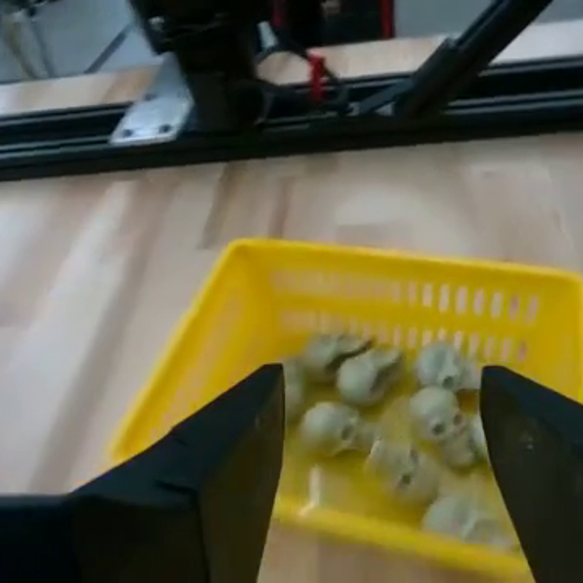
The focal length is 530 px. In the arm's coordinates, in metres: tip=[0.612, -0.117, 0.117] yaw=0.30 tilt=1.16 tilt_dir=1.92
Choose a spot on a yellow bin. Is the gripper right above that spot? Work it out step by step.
Yellow bin: pixel (298, 292)
Where the gripper would land: (392, 514)
Gap right in the picture ≈ -0.037 m
Gap up in the picture ≈ 0.112 m
Picture right, in the arm's axes = (cos(yaw), sin(yaw)) = (cos(0.30), sin(0.30)) = (0.955, 0.296)
Picture up, in the arm's axes = (-sin(yaw), cos(yaw)) = (-0.296, 0.955)
Move = gap right × picture right + gap up × picture up = -0.037 × (0.955, 0.296) + 0.112 × (-0.296, 0.955) = (-0.068, 0.096) m
Target = tip + move = (0.612, -0.117) + (-0.068, 0.096) = (0.544, -0.021) m
Length of the move = √((-0.068)² + 0.096²) = 0.118 m
Lined up (within 0.02 m)? 0.118 ≥ 0.02, so no
